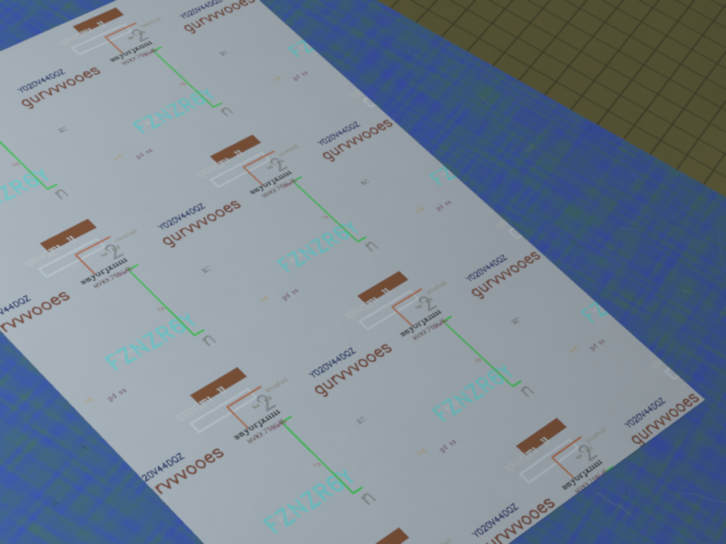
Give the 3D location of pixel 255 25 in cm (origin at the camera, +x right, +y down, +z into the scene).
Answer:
(-4.7, -10.7, 94.9)

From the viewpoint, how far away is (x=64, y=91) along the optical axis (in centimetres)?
89.5

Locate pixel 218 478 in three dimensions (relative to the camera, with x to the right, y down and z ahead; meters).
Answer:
(-0.052, 0.074, 0.784)

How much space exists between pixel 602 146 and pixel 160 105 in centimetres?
19.4

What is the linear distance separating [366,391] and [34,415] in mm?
127

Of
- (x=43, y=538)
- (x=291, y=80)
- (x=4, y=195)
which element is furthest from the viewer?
(x=291, y=80)

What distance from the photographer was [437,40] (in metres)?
0.970

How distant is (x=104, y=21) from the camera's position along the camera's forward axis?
0.928 m

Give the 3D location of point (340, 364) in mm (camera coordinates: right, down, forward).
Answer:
(-9, 35, 832)

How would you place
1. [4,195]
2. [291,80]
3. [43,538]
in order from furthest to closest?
1. [291,80]
2. [4,195]
3. [43,538]

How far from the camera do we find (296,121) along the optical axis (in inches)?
36.01

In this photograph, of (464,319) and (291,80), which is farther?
(291,80)

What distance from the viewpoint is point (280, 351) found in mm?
830

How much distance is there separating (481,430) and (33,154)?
209 millimetres

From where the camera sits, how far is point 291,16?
958 mm

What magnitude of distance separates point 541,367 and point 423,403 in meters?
0.055

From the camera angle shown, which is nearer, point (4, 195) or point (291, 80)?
point (4, 195)

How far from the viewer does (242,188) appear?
882mm

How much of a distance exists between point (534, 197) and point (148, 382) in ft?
0.662

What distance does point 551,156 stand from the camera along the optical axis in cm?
93.7

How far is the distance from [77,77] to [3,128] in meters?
0.045

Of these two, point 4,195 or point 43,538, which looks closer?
point 43,538

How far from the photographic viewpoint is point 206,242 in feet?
2.814
